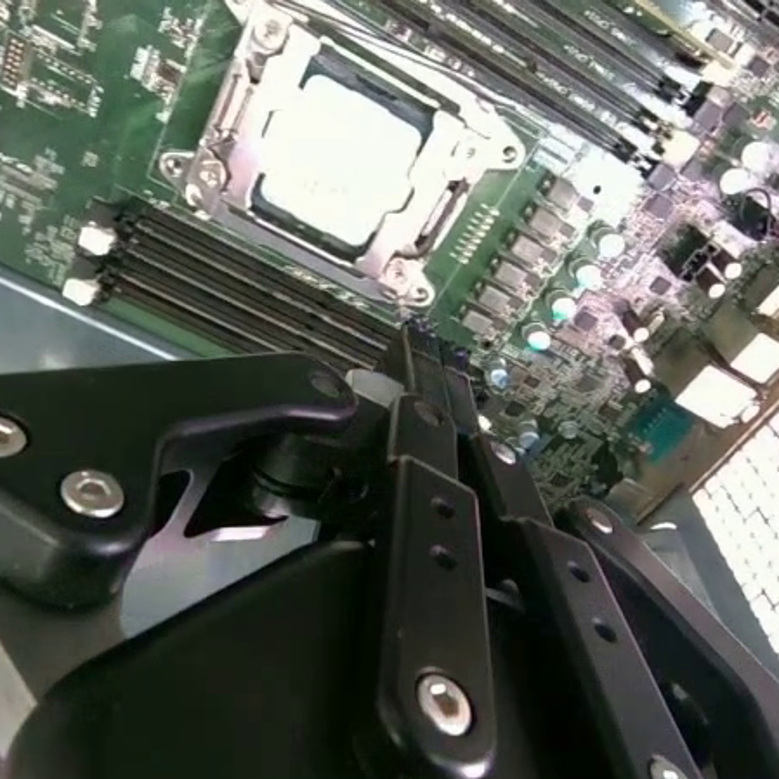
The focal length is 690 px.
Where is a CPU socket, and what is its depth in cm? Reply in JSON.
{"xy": [344, 151], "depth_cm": 21.4}
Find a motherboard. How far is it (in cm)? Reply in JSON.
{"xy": [556, 181], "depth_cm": 22.1}
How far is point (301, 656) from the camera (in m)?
0.07
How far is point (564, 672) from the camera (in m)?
0.08
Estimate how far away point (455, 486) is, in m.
0.10
